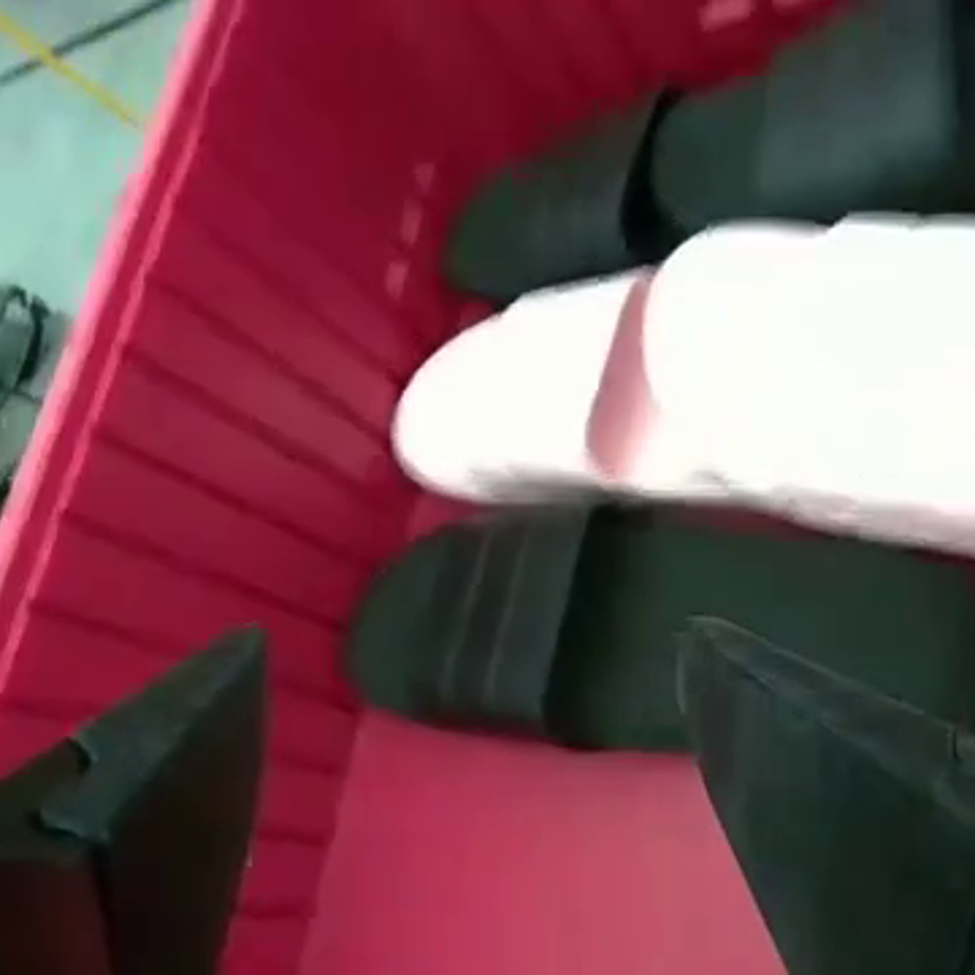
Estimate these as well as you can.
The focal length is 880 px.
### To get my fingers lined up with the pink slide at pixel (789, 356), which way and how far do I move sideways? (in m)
Right by 0.109m.

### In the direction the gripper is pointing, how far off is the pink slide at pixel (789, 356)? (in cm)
16.4cm.

